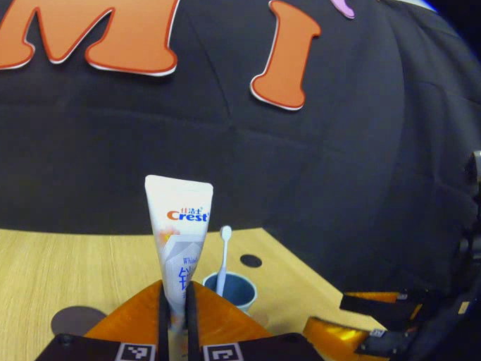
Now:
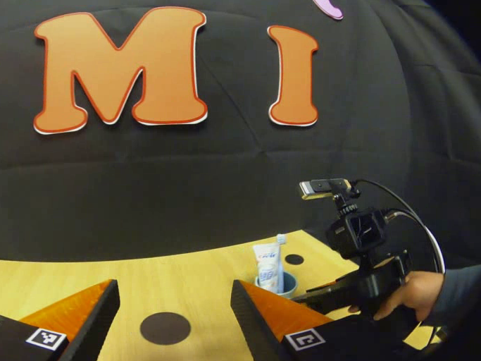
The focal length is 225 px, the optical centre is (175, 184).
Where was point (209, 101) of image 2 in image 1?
[181, 54]
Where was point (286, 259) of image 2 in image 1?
[242, 259]
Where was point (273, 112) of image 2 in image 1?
[255, 84]
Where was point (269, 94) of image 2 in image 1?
[255, 65]
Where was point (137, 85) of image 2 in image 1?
[100, 25]
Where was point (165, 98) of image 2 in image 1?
[128, 42]
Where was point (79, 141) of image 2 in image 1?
[19, 81]
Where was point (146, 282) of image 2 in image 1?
[70, 264]
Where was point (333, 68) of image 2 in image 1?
[331, 58]
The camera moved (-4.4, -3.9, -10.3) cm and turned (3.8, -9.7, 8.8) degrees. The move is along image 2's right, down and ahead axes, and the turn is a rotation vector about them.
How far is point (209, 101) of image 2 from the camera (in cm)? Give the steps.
In image 1: (181, 54)
Lens distortion: too large to triangulate
Depth by eye: about 48.0 cm
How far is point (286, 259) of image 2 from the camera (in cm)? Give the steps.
In image 1: (242, 259)
Lens distortion: too large to triangulate
Depth by eye: about 59.6 cm
